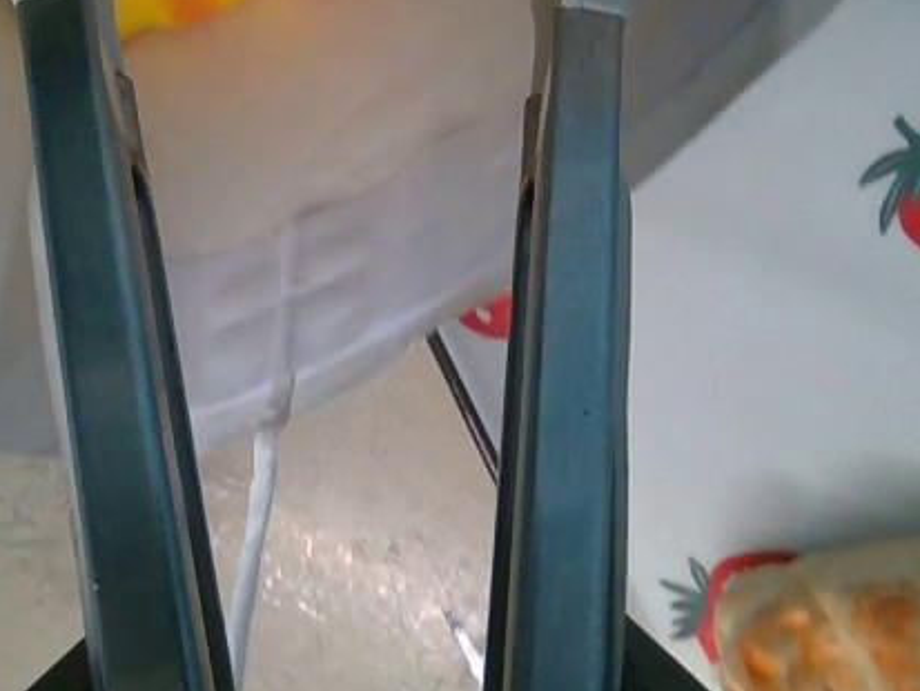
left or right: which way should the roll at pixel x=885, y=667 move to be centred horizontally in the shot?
Left
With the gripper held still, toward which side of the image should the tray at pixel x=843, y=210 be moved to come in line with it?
Left
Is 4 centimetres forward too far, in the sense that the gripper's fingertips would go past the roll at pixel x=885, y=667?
No
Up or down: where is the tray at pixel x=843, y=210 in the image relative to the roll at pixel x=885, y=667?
Up
